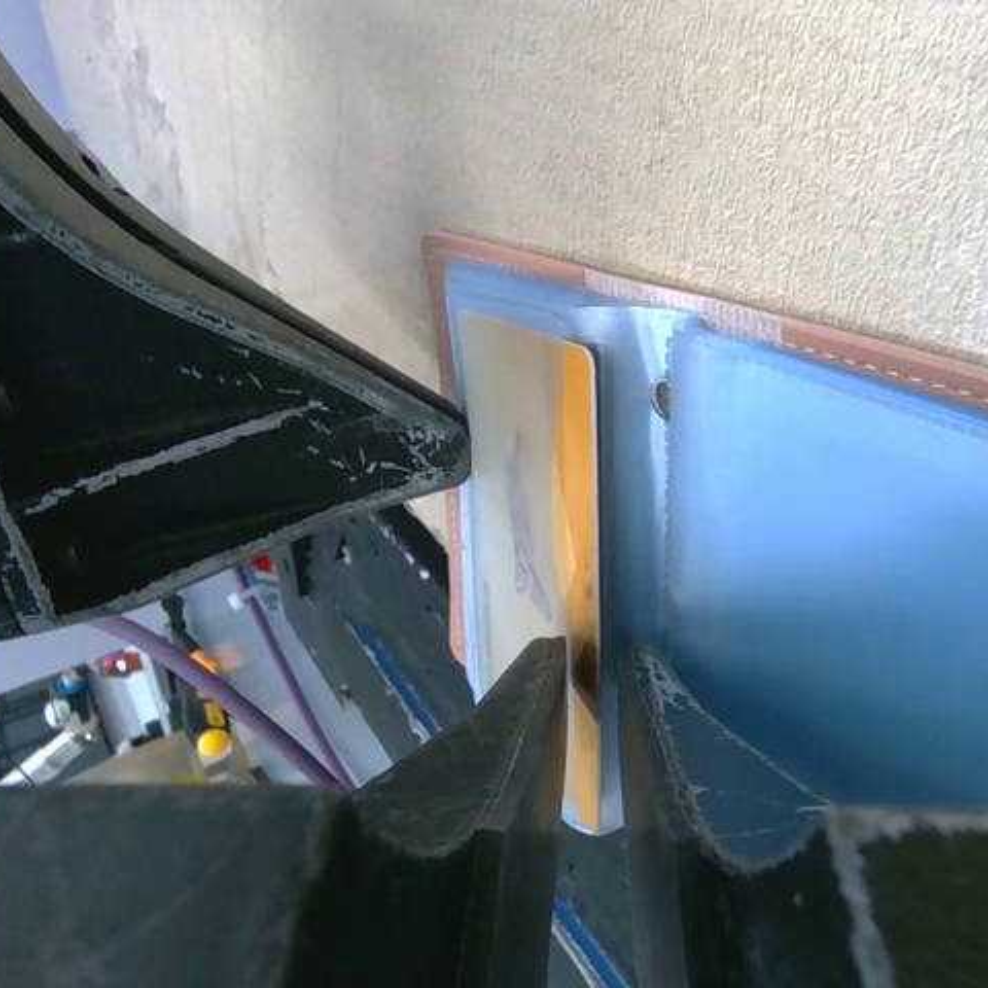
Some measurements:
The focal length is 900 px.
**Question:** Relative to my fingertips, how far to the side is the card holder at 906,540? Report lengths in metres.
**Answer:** 0.037 metres to the right or so.

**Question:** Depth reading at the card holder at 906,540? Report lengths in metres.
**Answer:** Its depth is about 0.102 metres.

